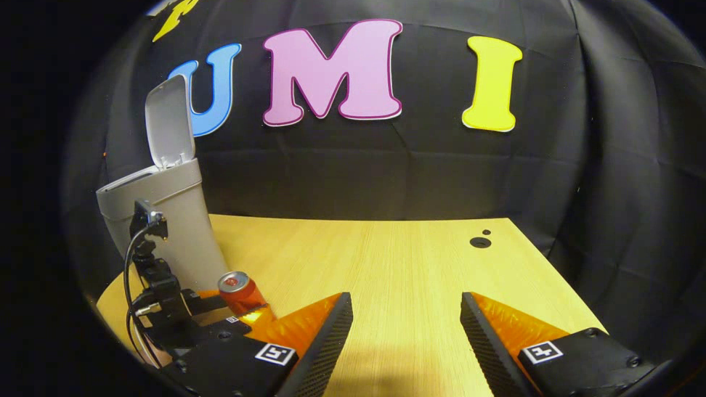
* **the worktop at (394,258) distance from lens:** 20.1in.
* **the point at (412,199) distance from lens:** 25.3in.
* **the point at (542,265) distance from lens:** 15.5in.
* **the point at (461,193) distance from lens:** 24.2in.
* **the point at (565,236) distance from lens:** 23.2in.
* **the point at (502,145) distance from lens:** 20.6in.
